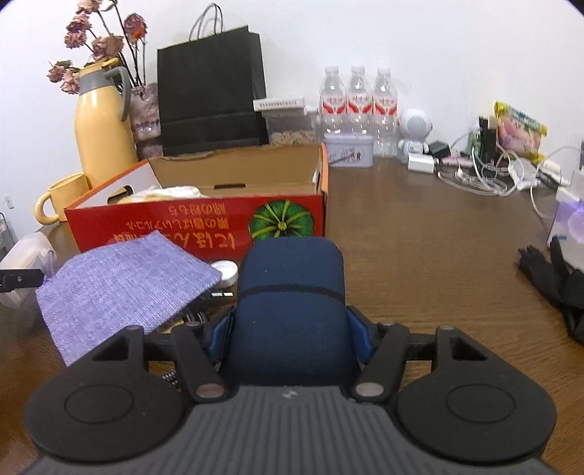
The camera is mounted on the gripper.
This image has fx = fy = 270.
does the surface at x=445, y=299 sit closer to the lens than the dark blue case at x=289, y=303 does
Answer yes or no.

No

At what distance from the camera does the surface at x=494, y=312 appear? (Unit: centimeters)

18.2 cm

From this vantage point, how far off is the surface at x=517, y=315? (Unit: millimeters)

173 mm

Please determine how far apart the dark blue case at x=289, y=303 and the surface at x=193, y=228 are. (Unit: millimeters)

168 mm

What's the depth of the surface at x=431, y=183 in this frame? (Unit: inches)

17.8 in

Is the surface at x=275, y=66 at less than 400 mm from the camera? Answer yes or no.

No

